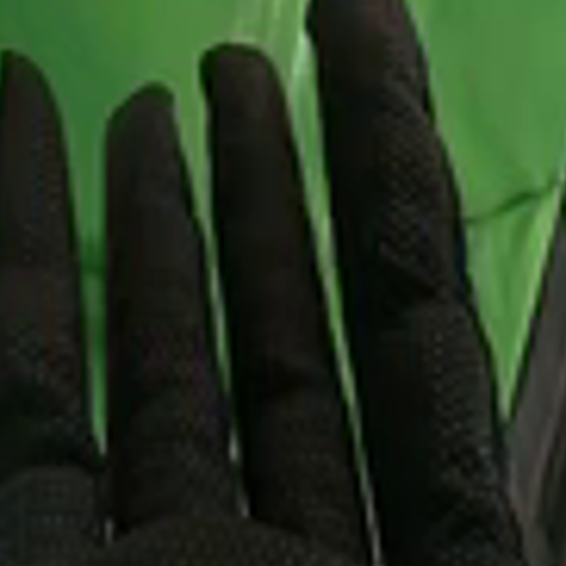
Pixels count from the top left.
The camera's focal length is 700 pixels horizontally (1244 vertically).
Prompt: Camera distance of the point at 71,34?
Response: It's roughly 4.5ft from the lens.

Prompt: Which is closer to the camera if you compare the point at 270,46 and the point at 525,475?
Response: The point at 270,46 is closest.

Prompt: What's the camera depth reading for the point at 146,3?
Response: The camera is 4.5ft from the point at 146,3.

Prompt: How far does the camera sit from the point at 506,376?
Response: Roughly 5.3ft from the viewpoint.

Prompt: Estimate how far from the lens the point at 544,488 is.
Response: Its depth is about 9.3ft.

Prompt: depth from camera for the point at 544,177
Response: I'd estimate 5.0ft.

